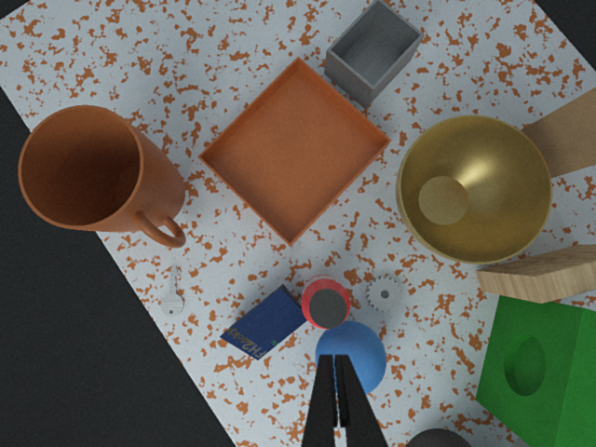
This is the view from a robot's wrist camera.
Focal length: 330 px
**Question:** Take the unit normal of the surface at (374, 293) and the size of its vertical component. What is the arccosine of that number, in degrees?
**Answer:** 1

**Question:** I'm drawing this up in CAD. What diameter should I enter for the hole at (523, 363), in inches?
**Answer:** 2.0

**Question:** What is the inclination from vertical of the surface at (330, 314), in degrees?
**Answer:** 90

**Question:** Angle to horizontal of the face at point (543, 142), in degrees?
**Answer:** 90

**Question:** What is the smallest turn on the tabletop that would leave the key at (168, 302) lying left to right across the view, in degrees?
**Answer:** 79

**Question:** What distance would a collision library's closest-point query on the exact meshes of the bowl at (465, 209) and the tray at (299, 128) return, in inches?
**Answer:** 1.1

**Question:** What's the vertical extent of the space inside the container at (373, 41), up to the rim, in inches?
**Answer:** 1.6

